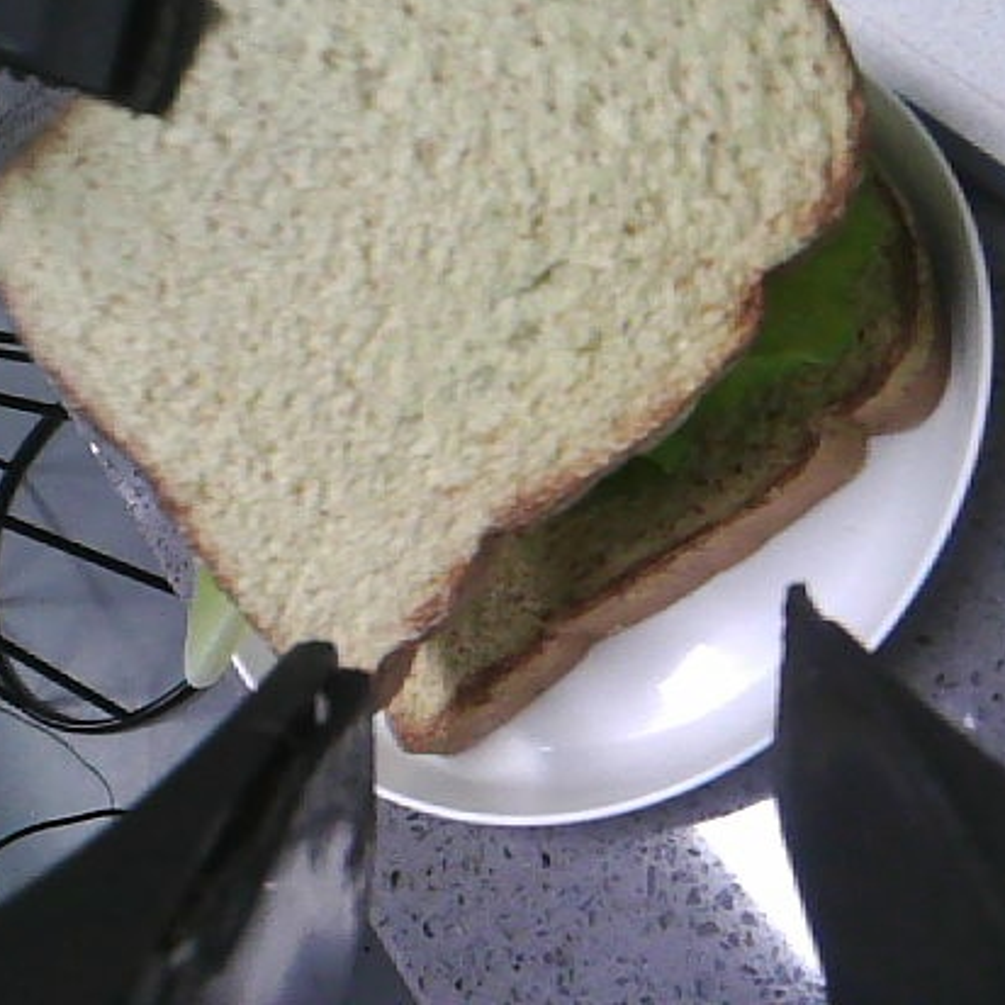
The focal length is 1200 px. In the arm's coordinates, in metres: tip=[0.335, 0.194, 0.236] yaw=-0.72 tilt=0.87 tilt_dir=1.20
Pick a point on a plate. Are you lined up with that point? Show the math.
Plate: at (665, 706)
Where the gripper would land if lowered vertically: (827, 836)
Offset right in the picture ≈ -0.026 m
Offset up in the picture ≈ 0.024 m
Picture right, in the arm's axes = (cos(yaw), sin(yaw)) = (cos(-0.72), sin(-0.72)) = (0.752, -0.659)
Picture up, in the arm's axes = (-sin(yaw), cos(yaw)) = (0.659, 0.752)
Move = offset right × picture right + offset up × picture up = -0.026 × (0.752, -0.659) + 0.024 × (0.659, 0.752) = (-0.004, 0.035) m
Target = tip + move = (0.335, 0.194) + (-0.004, 0.035) = (0.331, 0.229) m
Length of the move = √((-0.004)² + 0.035²) = 0.035 m
Lined up (within 0.02 m)? 0.035 ≥ 0.02, so no
